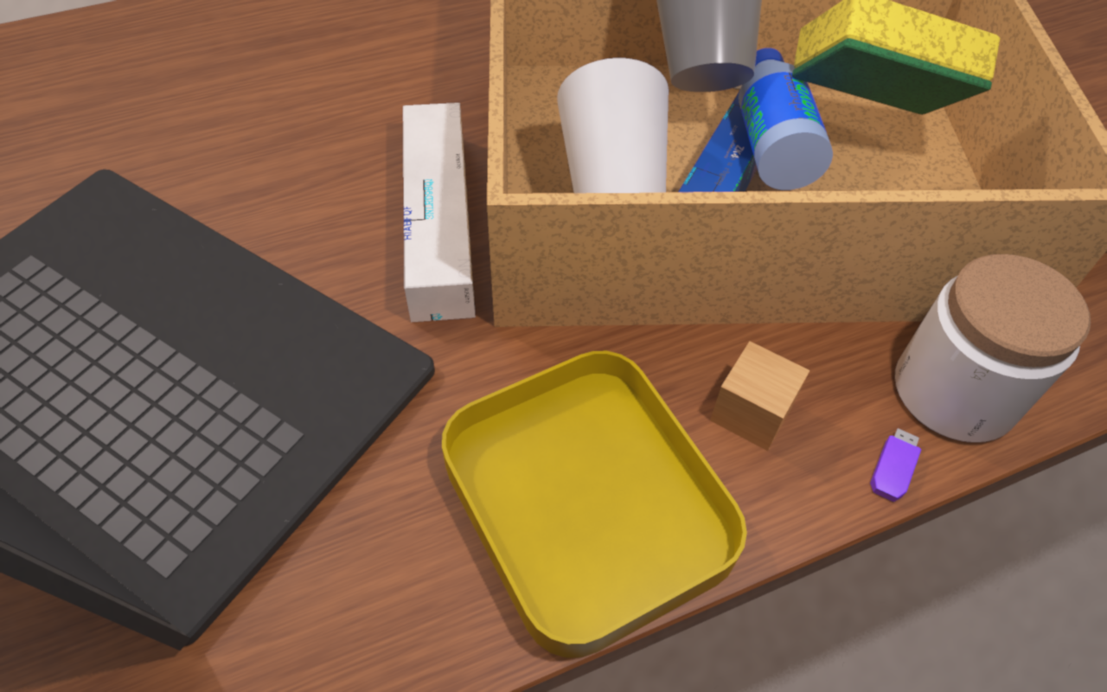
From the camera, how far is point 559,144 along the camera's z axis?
2.312 ft

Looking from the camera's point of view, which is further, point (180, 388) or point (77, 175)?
point (77, 175)

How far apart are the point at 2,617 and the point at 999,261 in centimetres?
61.1

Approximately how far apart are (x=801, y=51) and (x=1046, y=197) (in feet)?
0.63

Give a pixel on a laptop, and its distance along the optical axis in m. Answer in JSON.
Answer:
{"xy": [170, 406], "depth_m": 0.540}

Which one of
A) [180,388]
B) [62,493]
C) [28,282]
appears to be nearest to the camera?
[62,493]

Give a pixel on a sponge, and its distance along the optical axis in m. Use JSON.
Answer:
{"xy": [895, 55], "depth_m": 0.549}

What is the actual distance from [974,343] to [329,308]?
411 mm

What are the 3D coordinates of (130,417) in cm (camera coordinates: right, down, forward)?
(-26.7, 4.5, 53.5)

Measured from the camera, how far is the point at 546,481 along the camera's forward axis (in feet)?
1.73

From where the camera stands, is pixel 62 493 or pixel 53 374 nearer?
pixel 62 493

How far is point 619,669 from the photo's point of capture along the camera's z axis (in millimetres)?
1110

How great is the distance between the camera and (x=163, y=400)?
54.3cm

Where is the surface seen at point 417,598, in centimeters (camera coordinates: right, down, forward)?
(-7.8, 14.4, 48.5)

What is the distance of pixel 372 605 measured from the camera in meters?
0.48

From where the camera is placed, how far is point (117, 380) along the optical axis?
21.72 inches

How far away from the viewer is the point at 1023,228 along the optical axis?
0.53m

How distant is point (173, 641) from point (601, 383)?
0.29 m

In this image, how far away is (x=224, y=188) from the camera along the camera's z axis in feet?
2.20
